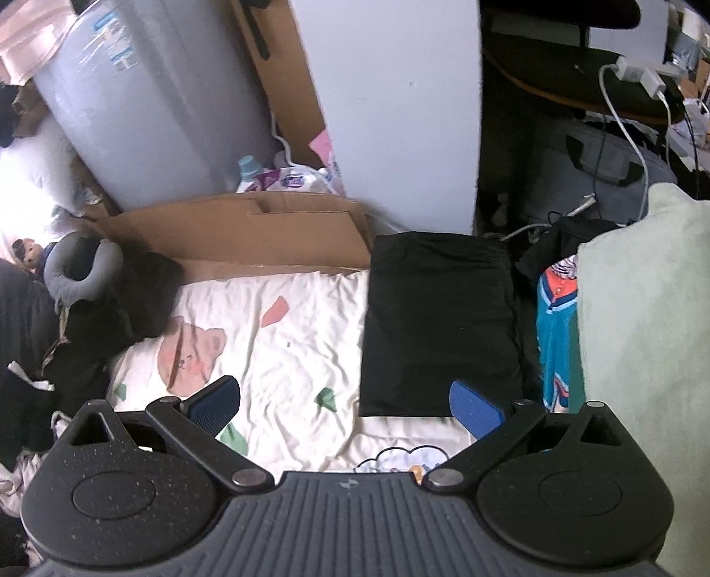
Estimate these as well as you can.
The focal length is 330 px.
> Out of the spot at pixel (415, 38) and the spot at pixel (530, 546), which one is the farther away?
It would be the spot at pixel (415, 38).
> the depth at the spot at pixel (390, 380)?
I'd estimate 53.5 centimetres.
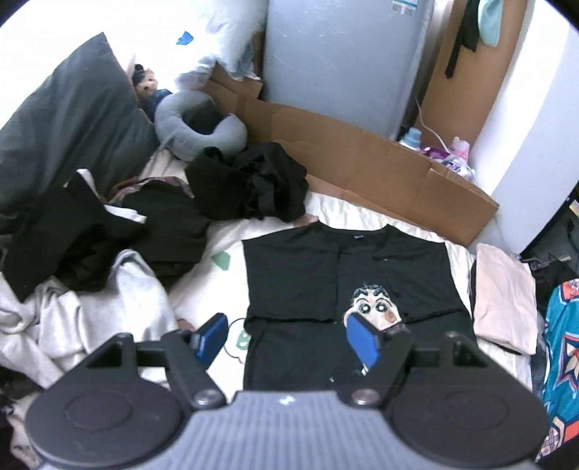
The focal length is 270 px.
> Out of the spot at pixel (436, 109) and the spot at pixel (89, 254), which one is the farther away?
It would be the spot at pixel (436, 109).
> the depth at the spot at pixel (447, 323)?
I'd estimate 54.8 centimetres.
